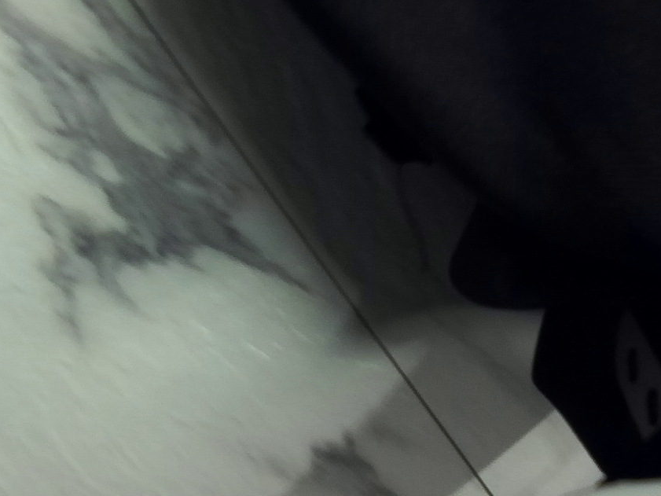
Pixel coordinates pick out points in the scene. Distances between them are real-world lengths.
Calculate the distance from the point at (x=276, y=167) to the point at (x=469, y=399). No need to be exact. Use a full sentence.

Measured in 3D, the distance from the point at (x=276, y=167) to the point at (x=469, y=399) is 0.09 m.

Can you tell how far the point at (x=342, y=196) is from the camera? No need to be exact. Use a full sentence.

The point at (x=342, y=196) lies at roughly 0.20 m from the camera.

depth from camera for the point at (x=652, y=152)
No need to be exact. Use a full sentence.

The scene depth at the point at (x=652, y=152) is 0.13 m.

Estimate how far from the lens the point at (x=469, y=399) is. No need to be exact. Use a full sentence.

From where the picture was taken, the point at (x=469, y=399) is about 0.23 m away.

